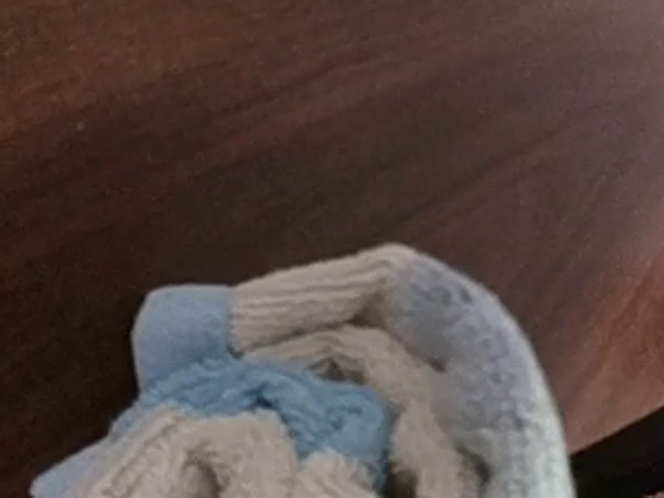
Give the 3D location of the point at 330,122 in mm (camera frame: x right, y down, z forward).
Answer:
(-1, -25, 150)

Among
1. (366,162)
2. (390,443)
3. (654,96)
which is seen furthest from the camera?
(654,96)

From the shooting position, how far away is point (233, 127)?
0.438ft

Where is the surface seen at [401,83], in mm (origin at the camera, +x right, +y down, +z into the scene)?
(15, -38, 167)

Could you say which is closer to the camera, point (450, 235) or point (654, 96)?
point (450, 235)

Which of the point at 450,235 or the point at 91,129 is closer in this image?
the point at 91,129

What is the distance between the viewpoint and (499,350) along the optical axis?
9.0 centimetres

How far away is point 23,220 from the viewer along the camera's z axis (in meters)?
0.104

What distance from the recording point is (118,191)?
0.381 feet

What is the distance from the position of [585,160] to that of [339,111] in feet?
0.360

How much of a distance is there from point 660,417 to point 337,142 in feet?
0.284

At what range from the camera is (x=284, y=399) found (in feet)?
0.317

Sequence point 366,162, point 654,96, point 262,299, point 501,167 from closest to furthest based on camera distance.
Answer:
1. point 262,299
2. point 366,162
3. point 501,167
4. point 654,96

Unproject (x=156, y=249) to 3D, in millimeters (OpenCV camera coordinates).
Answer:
(-29, 0, 120)

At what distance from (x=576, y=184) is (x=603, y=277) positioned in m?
0.033

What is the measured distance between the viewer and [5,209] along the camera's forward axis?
0.103m

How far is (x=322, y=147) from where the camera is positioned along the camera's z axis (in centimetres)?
14.9

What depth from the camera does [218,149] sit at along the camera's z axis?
5.15 inches

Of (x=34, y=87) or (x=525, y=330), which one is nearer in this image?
(x=34, y=87)

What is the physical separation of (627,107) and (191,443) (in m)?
0.223

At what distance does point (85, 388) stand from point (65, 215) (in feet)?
0.085

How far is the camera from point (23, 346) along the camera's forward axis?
0.336 feet

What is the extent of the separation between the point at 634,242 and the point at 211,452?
0.203 m
